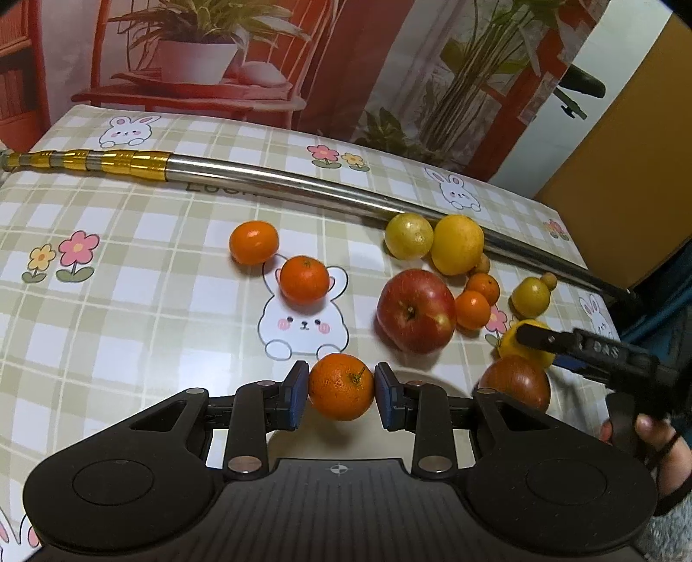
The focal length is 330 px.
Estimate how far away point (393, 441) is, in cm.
19.5
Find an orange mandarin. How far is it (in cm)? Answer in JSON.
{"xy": [341, 386], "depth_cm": 13.3}
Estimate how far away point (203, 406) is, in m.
0.09
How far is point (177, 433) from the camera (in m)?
0.07
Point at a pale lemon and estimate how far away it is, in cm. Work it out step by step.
Position in the image: (408, 236)
Edges: (384, 236), (433, 236)
Size in pixels = 433 - 384 = 49 px
True size: about 4.6 cm
Distance = focal length * true size / size in pixels = 330 * 4.6 / 49 = 31.0 cm
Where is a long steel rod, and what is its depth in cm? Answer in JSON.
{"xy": [302, 190], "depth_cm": 29.0}
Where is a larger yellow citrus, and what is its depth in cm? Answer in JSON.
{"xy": [458, 244], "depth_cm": 28.6}
